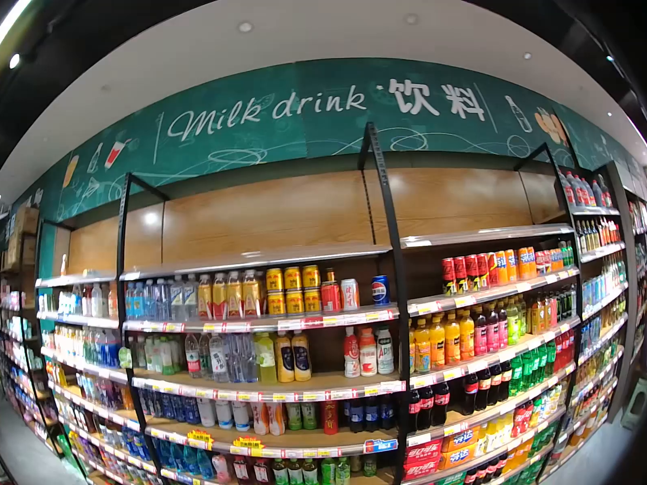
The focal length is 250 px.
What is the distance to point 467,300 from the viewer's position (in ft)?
2.64

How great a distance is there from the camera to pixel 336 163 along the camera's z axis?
4.342 ft

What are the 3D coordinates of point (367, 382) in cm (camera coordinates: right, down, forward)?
(17.0, 50.3, 79.6)

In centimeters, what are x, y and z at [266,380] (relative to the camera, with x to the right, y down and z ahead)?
(-21.9, 55.1, 86.7)

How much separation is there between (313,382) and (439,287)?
0.59 m

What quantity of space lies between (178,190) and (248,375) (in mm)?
1113

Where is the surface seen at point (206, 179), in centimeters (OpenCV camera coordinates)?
(-65.9, -36.9, 127.5)

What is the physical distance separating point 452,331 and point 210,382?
1.00m

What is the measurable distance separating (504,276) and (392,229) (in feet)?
1.79

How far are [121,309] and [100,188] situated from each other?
102.7cm

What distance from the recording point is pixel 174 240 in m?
1.25

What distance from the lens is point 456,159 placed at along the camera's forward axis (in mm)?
1385

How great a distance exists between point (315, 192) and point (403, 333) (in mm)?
870

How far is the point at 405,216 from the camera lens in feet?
4.19

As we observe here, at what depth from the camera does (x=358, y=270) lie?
106.8 centimetres

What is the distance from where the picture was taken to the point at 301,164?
1303 mm

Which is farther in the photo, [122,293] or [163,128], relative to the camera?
[163,128]

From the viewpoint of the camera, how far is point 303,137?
120.9 cm

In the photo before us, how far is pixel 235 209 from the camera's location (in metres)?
1.31
